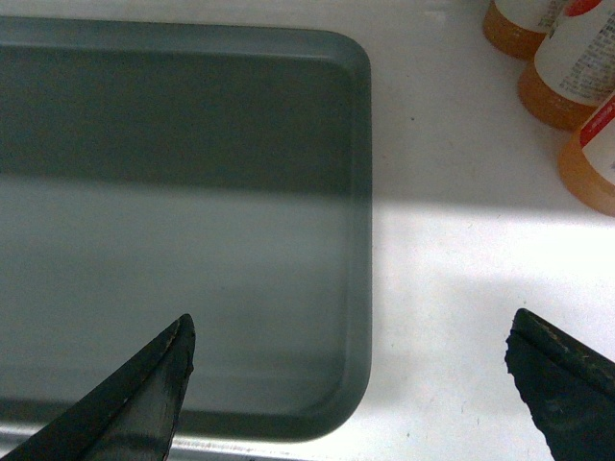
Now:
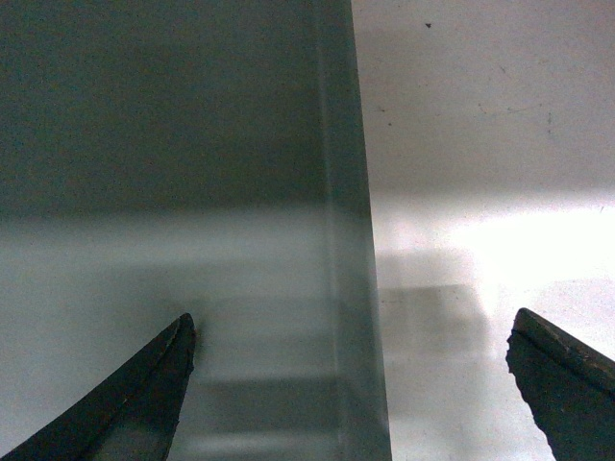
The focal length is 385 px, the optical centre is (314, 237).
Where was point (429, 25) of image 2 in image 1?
[413, 119]
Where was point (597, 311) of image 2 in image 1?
[490, 265]
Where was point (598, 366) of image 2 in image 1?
on the gripper
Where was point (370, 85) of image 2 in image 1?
[380, 148]
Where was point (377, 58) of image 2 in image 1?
[385, 136]
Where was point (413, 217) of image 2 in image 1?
[396, 211]
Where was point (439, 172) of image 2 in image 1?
[412, 192]
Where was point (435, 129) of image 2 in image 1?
[413, 172]
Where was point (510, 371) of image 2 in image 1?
moved
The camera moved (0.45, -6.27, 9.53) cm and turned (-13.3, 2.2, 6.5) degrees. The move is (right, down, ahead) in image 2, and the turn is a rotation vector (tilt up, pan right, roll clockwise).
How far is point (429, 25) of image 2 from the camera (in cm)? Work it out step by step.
Match in image 1: (413, 119)
Lens distortion: small
Corrected for the turn = (413, 119) rotated by (13.3, -2.2, -6.5) degrees = (387, 2)
Shift in x = 387 − 429 = -42 px
Pixels from centre = 387 − 314 = 73 px
Depth = (focal length × move right − pixels from centre × move ahead) ÷ shift = (385 × 0.45 − 73 × 9.53) ÷ (-42) = (173.25 − 695.69) ÷ (-42) = -522.44 ÷ (-42) = 12.4 cm
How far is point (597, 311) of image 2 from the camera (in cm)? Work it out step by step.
Match in image 1: (490, 265)
Lens distortion: small
Corrected for the turn = (490, 265) rotated by (13.3, -2.2, -6.5) degrees = (472, 156)
Shift in y = 156 − 311 = -155 px
Pixels from centre = 156 − 237 = -81 px
Depth = (focal length × move down − pixels from centre × move ahead) ÷ shift = (385 × (-6.27) − (-81) × 9.53) ÷ (-155) = (-2413.95 − (-771.93)) ÷ (-155) = -1642.02 ÷ (-155) = 10.6 cm
